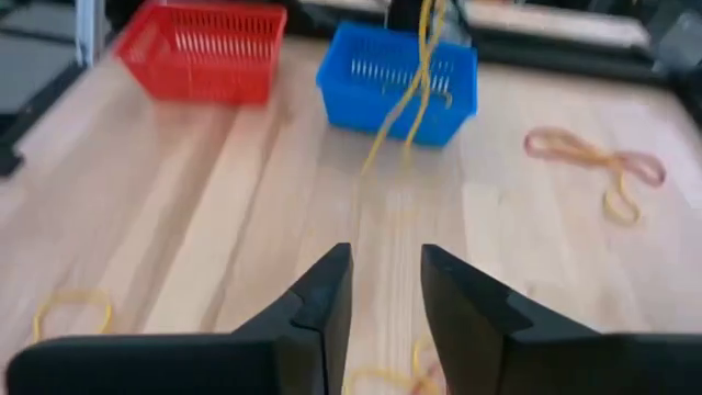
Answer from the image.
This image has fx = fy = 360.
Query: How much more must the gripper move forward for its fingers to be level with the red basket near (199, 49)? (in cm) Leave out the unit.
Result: 37
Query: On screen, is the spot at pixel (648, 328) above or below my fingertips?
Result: below
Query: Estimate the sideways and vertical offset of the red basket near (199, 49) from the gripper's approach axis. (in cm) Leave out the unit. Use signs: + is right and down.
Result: -20, -7
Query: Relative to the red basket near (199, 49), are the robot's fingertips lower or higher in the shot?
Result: lower
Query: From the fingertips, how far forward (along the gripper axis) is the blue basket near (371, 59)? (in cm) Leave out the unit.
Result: 35
